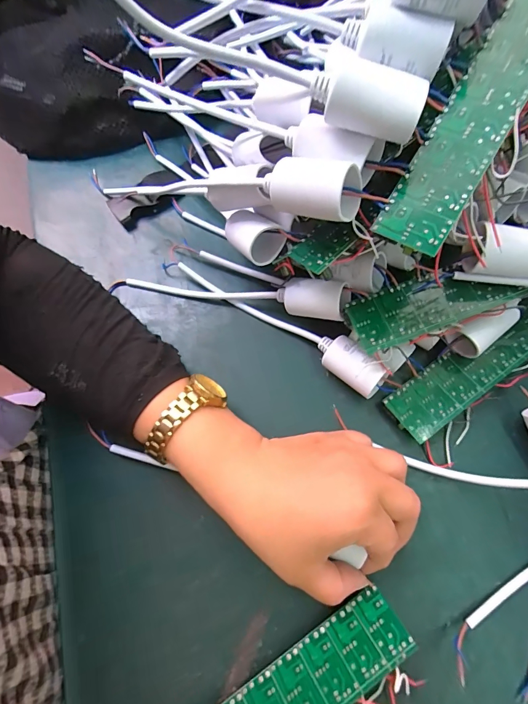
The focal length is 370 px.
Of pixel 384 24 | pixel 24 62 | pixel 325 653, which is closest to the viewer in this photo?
pixel 384 24

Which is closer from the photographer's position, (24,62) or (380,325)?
(380,325)

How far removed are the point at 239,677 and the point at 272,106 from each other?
34.5 centimetres

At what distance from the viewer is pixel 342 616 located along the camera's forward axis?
22.9cm

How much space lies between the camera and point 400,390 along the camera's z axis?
0.27 metres

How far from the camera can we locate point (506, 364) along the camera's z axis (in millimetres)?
266

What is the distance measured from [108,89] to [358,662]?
465 millimetres

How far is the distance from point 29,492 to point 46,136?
1.046 ft

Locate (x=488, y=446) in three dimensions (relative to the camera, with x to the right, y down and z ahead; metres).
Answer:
(0.162, 0.068, 0.266)

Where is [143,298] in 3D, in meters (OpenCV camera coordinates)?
(-0.102, -0.045, 0.311)

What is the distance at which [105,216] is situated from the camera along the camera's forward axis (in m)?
0.34

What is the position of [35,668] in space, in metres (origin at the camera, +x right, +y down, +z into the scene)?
(-0.120, 0.165, 0.194)

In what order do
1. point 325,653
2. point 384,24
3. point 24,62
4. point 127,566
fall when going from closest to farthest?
point 384,24, point 325,653, point 127,566, point 24,62

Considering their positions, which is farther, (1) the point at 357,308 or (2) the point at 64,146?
(2) the point at 64,146

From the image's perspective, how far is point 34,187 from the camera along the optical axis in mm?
361

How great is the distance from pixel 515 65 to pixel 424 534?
0.28m

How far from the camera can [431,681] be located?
0.23 meters

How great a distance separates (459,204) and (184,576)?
0.28 metres

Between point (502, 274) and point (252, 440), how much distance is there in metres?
0.18

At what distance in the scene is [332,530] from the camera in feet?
0.62

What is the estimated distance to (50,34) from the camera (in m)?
0.33

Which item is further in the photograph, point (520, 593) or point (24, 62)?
point (24, 62)

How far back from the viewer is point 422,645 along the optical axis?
0.23m
